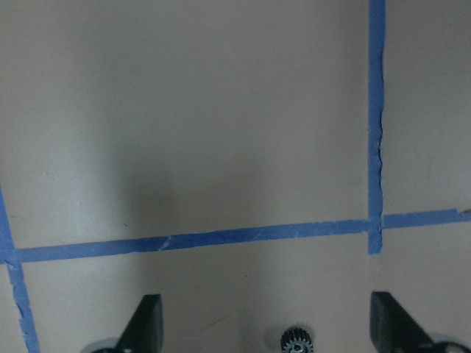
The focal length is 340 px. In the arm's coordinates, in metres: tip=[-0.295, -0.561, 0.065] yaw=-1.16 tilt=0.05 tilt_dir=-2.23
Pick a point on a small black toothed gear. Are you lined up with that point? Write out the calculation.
Small black toothed gear: at (296, 341)
Spot straight below the gripper: (254, 247)
Error right in the picture ≈ 0.029 m
Error up in the picture ≈ -0.067 m
Picture right, in the arm's axes = (cos(yaw), sin(yaw)) = (cos(-1.16), sin(-1.16)) = (0.399, -0.917)
Picture up, in the arm's axes = (-sin(yaw), cos(yaw)) = (0.917, 0.399)
Move = error right * picture right + error up * picture up = 0.029 * (0.399, -0.917) + (-0.067) * (0.917, 0.399) = (-0.050, -0.053) m
New position = tip + move = (-0.295, -0.561) + (-0.050, -0.053) = (-0.345, -0.614) m
Distance to move = sqrt((-0.050)^2 + (-0.053)^2) = 0.073 m
Lined up (within 0.02 m)? 0.073 >= 0.02, so no
